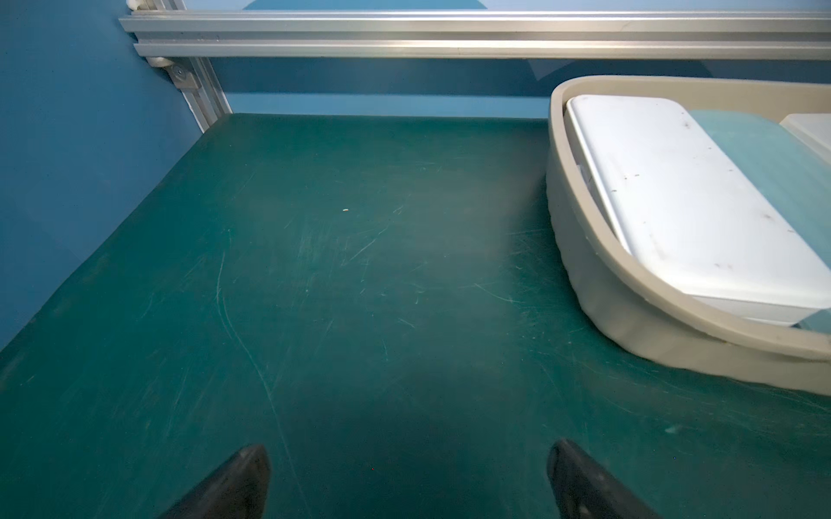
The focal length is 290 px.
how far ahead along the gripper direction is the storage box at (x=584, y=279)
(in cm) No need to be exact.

10

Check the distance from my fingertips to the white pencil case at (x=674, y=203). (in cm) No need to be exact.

20

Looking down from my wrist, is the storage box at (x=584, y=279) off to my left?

No

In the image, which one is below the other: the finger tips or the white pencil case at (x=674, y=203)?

The finger tips

